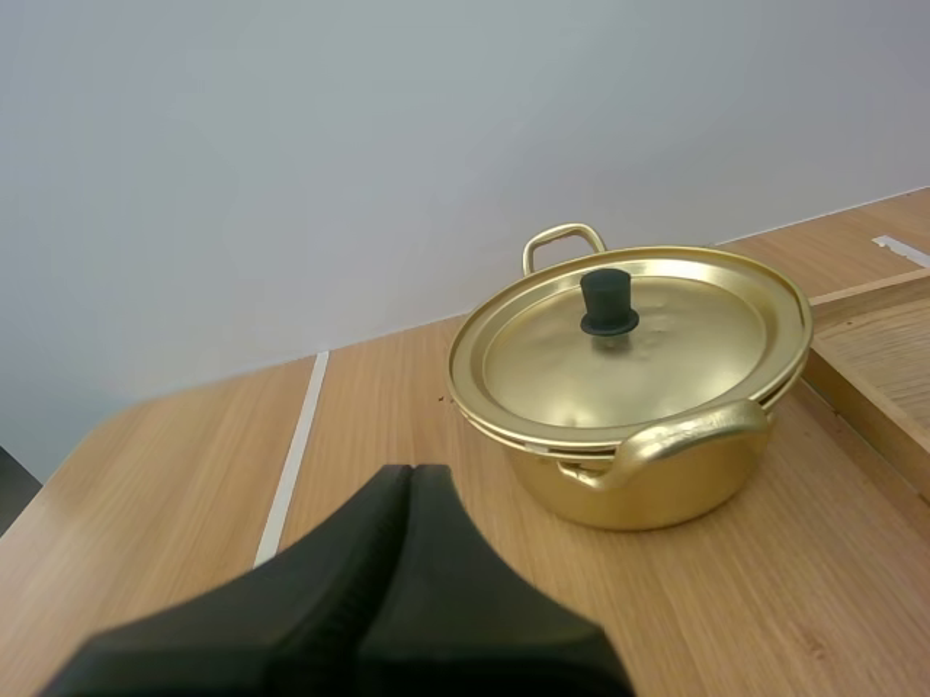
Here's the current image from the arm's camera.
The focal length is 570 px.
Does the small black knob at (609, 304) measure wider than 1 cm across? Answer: yes
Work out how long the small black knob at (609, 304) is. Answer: approximately 3.2 cm
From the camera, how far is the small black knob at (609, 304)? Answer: approximately 25.8 cm
